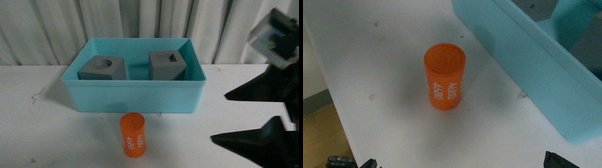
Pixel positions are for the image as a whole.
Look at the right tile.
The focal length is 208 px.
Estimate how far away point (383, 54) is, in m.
0.332
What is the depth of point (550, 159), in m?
0.097
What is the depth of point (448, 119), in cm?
28.0
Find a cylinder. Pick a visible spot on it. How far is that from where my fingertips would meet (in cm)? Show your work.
Where the fingertips would meet: pixel (451, 160), depth ≈ 10.0 cm
Cylinder: pixel (445, 76), depth ≈ 21.5 cm
Forward = object depth − fingertip depth = 21.5 − 10.0 = 11.5 cm
Right of the fingertips ≈ 0.2 cm
Down from the fingertips ≈ -6.1 cm
Total distance = √(forward² + right² + down²) = √(11.5² + 0.2² + (-6.1)²) = 13.0 cm
